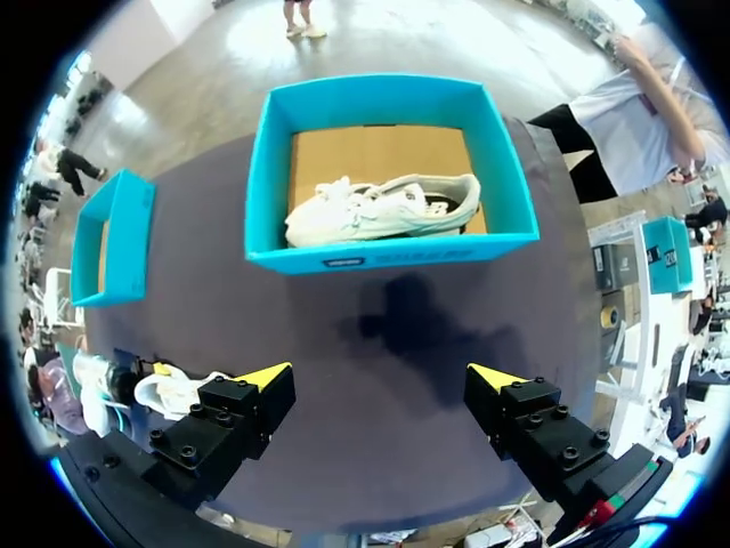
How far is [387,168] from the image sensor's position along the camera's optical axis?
15.92 inches

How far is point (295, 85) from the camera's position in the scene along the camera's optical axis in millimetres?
274

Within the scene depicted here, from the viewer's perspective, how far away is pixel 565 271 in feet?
1.336

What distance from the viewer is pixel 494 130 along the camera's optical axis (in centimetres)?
30.2

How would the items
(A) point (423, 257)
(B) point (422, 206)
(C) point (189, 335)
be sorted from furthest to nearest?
(C) point (189, 335) > (A) point (423, 257) > (B) point (422, 206)

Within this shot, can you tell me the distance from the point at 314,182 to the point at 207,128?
1.855 metres

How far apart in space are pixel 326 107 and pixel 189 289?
442 millimetres

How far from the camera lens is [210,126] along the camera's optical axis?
1.252 m

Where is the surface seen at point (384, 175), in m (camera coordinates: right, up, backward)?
(0.007, 0.189, -0.403)

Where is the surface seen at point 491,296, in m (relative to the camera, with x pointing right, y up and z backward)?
(0.195, -0.028, -0.396)

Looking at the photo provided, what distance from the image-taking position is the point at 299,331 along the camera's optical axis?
37.9 cm

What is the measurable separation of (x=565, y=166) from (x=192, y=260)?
905 mm

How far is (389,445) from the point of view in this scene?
14.40 inches

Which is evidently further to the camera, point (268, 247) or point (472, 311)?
point (472, 311)

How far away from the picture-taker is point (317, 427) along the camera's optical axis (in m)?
0.364

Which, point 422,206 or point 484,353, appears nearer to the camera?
point 422,206

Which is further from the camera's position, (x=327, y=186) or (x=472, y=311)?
(x=472, y=311)

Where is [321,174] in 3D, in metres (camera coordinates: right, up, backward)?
(-0.110, 0.194, -0.399)

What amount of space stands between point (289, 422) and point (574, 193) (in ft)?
2.665

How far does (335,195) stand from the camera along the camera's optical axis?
29.8 cm

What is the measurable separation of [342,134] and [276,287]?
0.318 metres

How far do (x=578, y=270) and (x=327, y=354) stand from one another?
1.829 feet

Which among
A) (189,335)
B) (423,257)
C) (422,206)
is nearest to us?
(422,206)
